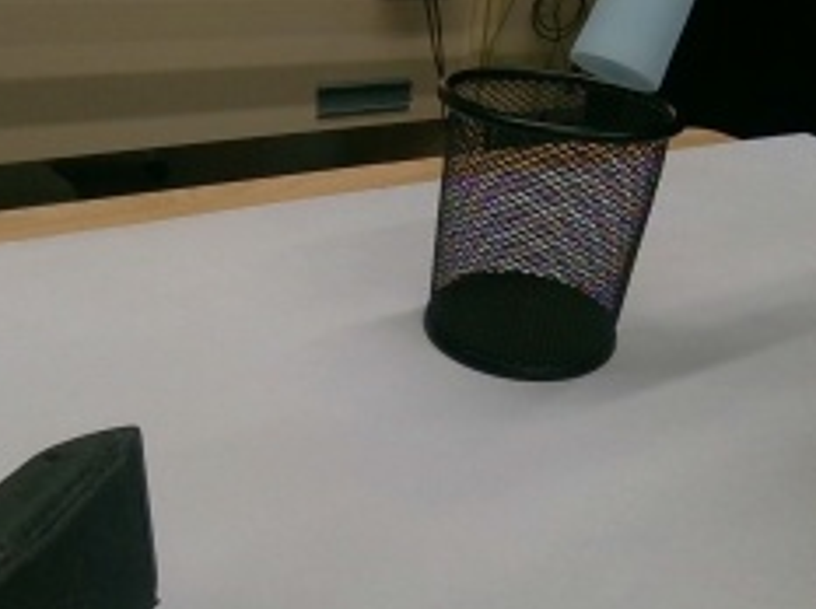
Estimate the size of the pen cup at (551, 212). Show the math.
True size ≈ 12.4 cm
Endpoints: (539, 380), (562, 73)
Size in the image = √((562 - 539)² + (380 - 73)²) = 308 px
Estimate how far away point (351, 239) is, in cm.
40.0
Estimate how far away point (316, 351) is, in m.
0.309
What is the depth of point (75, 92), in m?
1.271
